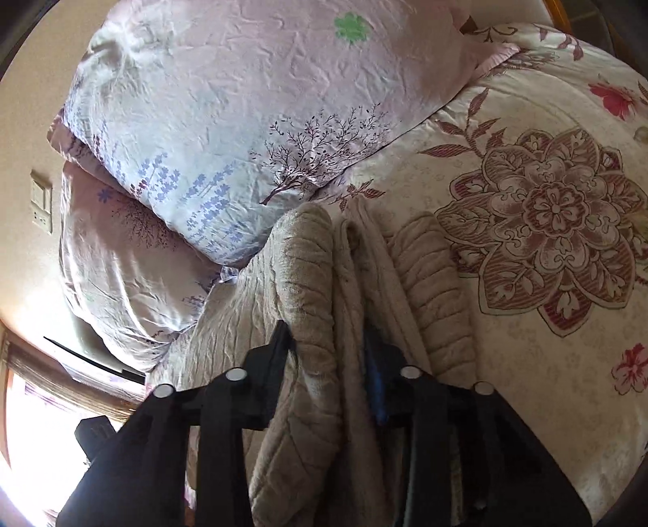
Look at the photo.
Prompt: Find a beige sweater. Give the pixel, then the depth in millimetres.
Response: (299, 324), 110 millimeters

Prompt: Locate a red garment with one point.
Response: red garment not found

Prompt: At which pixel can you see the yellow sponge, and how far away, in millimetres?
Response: yellow sponge not visible

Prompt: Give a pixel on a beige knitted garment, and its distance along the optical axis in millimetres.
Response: (308, 283), 119 millimeters

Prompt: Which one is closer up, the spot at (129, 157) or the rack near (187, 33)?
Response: no rack in this image

